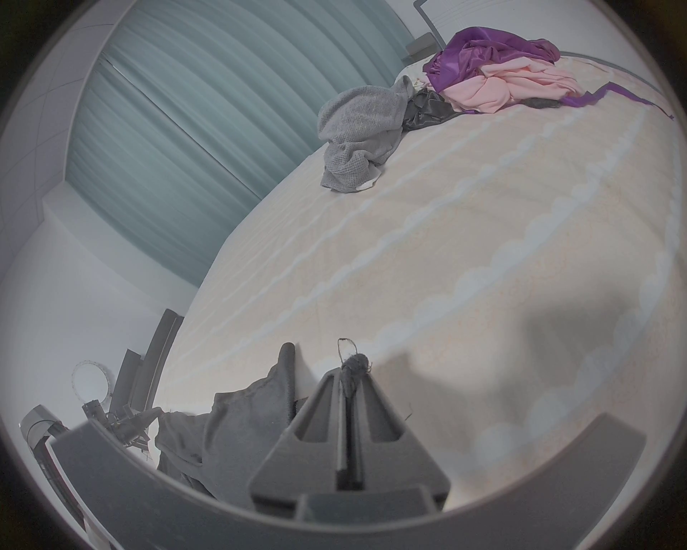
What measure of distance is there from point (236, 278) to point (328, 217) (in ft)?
0.96

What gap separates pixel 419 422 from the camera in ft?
0.24

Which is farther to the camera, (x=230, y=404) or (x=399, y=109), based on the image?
(x=399, y=109)

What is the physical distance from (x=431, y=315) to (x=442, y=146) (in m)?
0.22

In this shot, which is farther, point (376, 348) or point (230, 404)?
point (230, 404)

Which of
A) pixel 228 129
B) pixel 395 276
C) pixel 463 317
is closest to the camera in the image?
pixel 463 317

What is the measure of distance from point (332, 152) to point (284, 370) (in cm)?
28.3

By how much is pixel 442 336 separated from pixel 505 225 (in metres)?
0.09

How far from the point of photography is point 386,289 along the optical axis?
0.437 ft

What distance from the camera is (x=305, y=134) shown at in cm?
113.6

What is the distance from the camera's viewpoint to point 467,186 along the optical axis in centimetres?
13.3

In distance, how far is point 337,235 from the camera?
0.713ft

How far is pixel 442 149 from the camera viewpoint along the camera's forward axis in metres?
0.19

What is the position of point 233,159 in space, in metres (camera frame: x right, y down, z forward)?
(-0.852, -0.900, 1.174)

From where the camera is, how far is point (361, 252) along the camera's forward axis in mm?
173

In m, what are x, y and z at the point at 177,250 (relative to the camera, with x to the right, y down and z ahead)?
(-1.910, -0.286, 1.685)

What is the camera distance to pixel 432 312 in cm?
10.3

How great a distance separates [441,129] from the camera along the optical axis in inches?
8.55

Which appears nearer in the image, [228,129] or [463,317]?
[463,317]

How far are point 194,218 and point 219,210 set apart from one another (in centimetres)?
32.3

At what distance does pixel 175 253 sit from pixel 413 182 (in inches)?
100.74

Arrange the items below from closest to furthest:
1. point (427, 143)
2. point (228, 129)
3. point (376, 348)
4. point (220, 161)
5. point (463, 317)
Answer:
1. point (463, 317)
2. point (376, 348)
3. point (427, 143)
4. point (228, 129)
5. point (220, 161)

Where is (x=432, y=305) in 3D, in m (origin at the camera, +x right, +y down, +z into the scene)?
(0.054, 0.019, 0.105)
